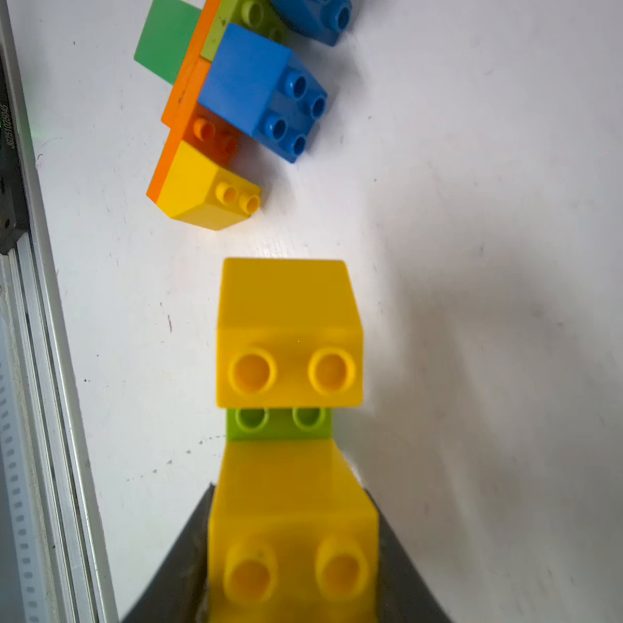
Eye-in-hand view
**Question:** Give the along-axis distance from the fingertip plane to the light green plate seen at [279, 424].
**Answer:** ~0.7 cm

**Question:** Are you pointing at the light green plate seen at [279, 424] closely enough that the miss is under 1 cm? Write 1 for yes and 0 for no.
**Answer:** 0

